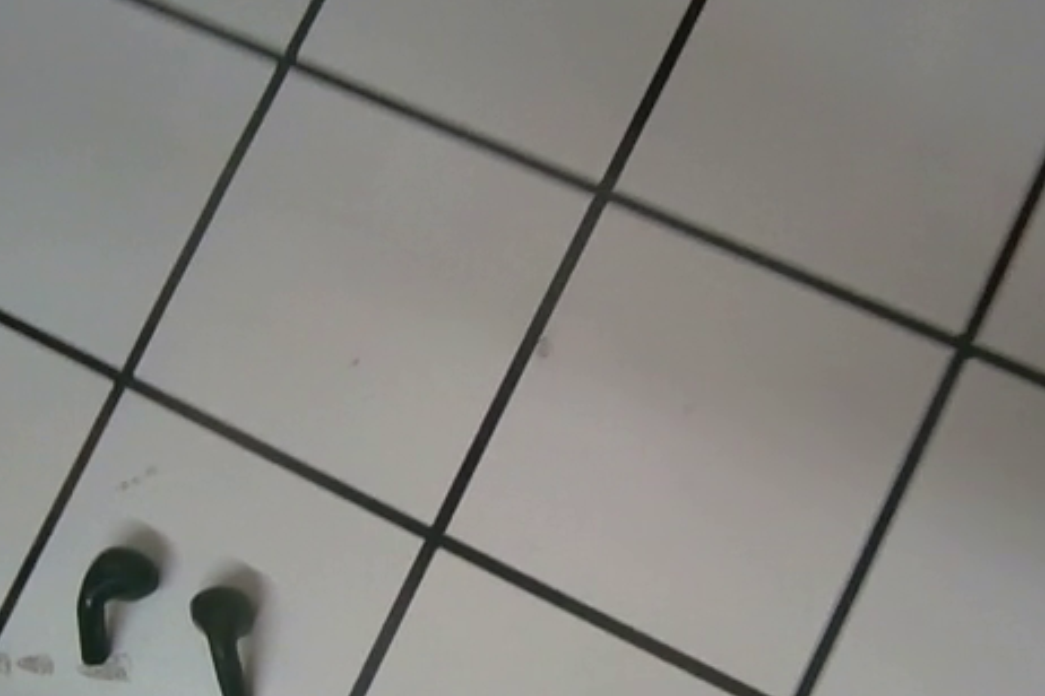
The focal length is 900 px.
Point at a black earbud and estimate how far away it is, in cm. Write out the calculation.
Position in the image: (123, 575)
Edge pixels: (79, 641), (139, 553)
Apparent span = √((139 − 79)² + (641 − 553)²) = 107 px
Real span ≈ 2.6 cm
Depth = focal length × real span / apparent span = 900 × 2.6 / 107 = 21.9 cm
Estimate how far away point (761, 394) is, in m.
0.23
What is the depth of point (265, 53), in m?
0.25
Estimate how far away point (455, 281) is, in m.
0.24
